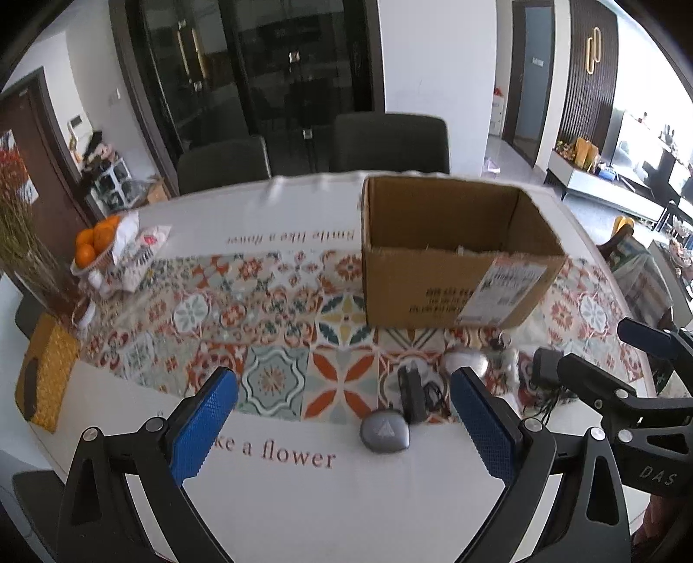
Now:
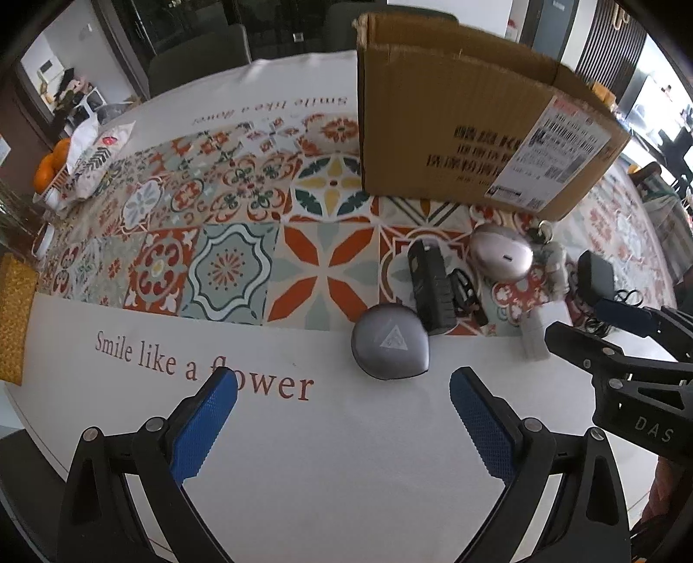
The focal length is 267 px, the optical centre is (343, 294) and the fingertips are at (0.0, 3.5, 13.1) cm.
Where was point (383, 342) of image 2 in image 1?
[379, 431]
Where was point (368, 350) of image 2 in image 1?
[370, 436]
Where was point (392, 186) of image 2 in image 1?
[387, 323]
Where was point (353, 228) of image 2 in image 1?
[361, 355]
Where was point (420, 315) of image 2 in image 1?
[404, 414]
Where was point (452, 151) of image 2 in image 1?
[426, 303]
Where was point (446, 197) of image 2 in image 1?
[426, 326]
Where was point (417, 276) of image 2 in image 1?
[403, 388]
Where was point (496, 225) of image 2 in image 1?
[462, 345]
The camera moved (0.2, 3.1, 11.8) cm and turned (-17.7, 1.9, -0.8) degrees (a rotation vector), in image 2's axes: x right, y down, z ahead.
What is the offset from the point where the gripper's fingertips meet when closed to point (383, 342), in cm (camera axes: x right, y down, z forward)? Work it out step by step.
Same point in image 1: (379, 431)
Lens distortion: too large to triangulate
Depth ≈ 17.3 cm
Right of the camera = (x − centre x) × depth ÷ focal length = (383 − 343) × 17.3 ÷ 267 = 2.6 cm
Down from the camera = (y − centre y) × depth ÷ focal length = (342 − 294) × 17.3 ÷ 267 = 3.1 cm
Offset = (right, down, depth) − fingertips = (2.6, 3.1, 17.3) − (0.0, 3.5, 13.1) = (2.6, -0.4, 4.2) cm
Between the fingers? no
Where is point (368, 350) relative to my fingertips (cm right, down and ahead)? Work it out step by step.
Same point in image 1: (370, 436)
Lens distortion: too large to triangulate
Depth ≈ 17.4 cm
Right of the camera = (x − centre x) × depth ÷ focal length = (368 − 343) × 17.4 ÷ 267 = 1.6 cm
Down from the camera = (y − centre y) × depth ÷ focal length = (350 − 294) × 17.4 ÷ 267 = 3.6 cm
Offset = (right, down, depth) − fingertips = (1.6, 3.6, 17.4) − (0.0, 3.5, 13.1) = (1.6, 0.1, 4.3) cm
Between the fingers? no
